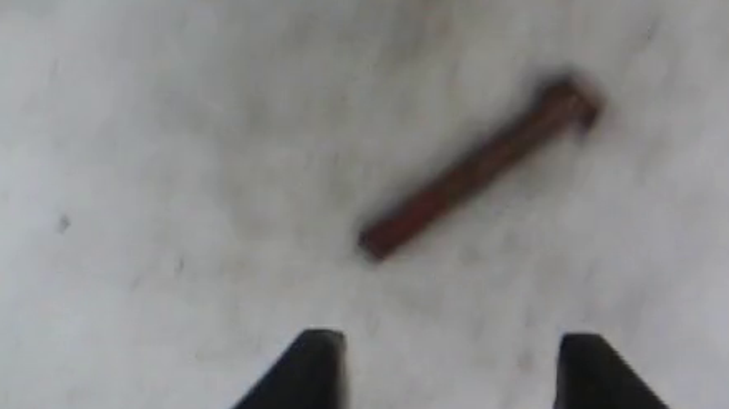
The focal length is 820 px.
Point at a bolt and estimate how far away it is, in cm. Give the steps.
Pixel: (477, 168)
Edges: (358, 236), (591, 90)
Size in the image = √((591 - 358)² + (236 - 90)²) = 275 px
Real size ≈ 8.4 cm
Distance = focal length · real size / size in the image = 820 · 8.4 / 275 = 25.0 cm
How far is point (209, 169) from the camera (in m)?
0.220
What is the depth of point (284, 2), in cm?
23.1
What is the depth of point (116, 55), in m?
0.217
